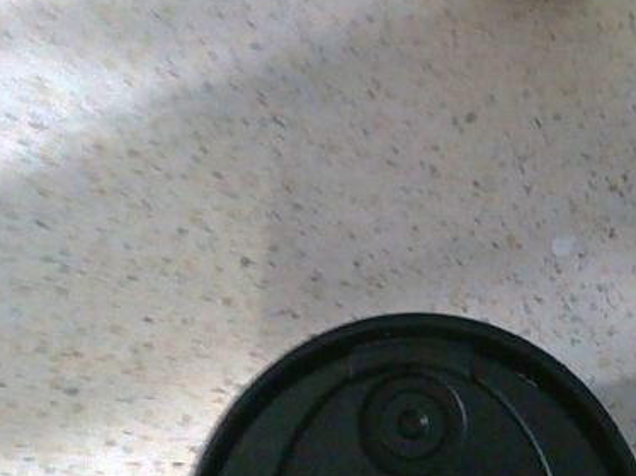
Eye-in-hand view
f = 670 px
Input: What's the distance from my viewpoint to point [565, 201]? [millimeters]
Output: approximately 245mm
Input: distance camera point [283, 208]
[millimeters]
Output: approximately 258mm
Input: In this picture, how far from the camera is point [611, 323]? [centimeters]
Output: approximately 22.4cm
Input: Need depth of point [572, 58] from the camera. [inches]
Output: approximately 10.6in
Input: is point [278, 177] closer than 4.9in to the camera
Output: nope
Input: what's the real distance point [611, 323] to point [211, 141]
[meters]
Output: approximately 0.167m
